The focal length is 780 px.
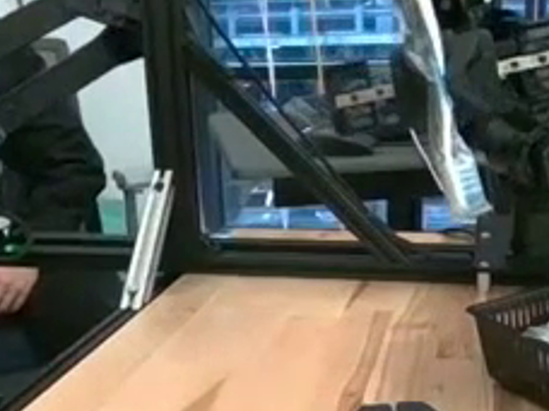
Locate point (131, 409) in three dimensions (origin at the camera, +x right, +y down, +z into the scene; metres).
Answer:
(-0.100, 0.144, 0.543)

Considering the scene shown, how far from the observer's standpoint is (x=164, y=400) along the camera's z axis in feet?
1.827

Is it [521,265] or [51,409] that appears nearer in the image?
[51,409]

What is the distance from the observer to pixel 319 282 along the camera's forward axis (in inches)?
31.32

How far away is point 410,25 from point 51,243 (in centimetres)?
54.0

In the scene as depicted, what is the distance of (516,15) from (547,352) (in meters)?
0.246

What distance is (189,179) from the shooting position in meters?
0.833

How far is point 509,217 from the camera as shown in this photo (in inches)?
28.82

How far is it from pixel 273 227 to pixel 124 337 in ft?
0.927

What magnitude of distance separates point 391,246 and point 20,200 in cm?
47.3

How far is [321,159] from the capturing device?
82.1 centimetres

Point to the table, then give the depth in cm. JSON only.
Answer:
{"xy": [172, 392], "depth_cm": 56.5}

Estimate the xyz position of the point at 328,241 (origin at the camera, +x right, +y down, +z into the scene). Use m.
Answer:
(0.060, 0.041, 0.856)

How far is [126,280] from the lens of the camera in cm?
78.1

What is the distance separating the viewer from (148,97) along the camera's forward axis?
82.5 cm

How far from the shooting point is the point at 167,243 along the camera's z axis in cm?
84.9

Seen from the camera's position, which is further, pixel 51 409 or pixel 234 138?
pixel 234 138
